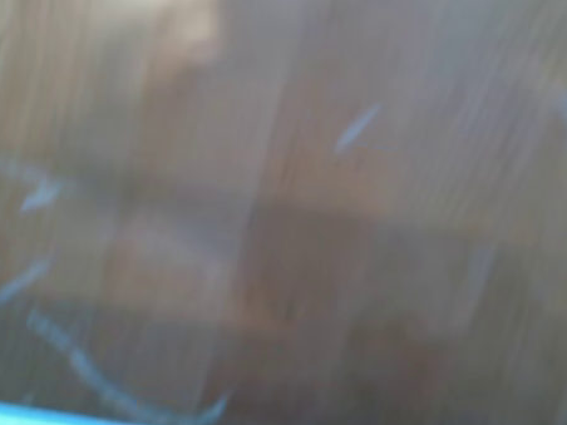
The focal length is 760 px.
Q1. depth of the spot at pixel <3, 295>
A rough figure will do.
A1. Close to 11 inches.

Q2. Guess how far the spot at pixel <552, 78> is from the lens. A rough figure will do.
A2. 10 inches from the camera.

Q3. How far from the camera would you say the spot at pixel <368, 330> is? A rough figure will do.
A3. Roughly 11 inches.

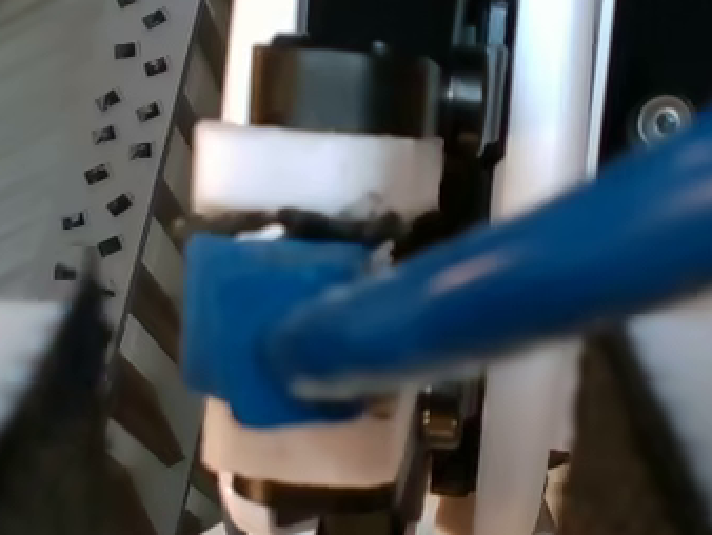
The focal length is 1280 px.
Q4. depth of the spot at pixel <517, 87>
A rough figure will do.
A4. Close to 7 inches.

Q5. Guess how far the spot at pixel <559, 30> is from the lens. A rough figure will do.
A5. 7 inches from the camera.

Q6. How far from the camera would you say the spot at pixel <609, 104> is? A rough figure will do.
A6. Roughly 7 inches.

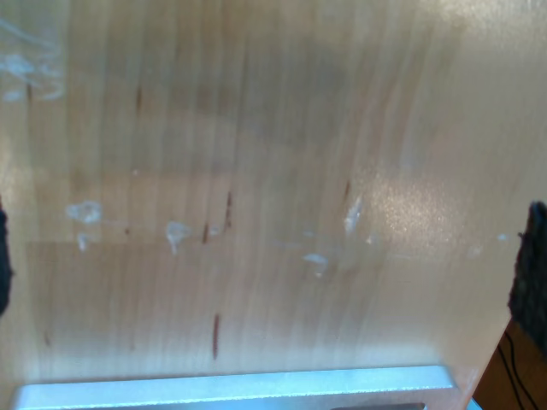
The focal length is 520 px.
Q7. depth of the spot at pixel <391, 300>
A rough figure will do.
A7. Close to 6 inches.

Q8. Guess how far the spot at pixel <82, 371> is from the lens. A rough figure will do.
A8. 5 inches from the camera.

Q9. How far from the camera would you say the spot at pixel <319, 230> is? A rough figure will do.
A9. Roughly 5 inches.

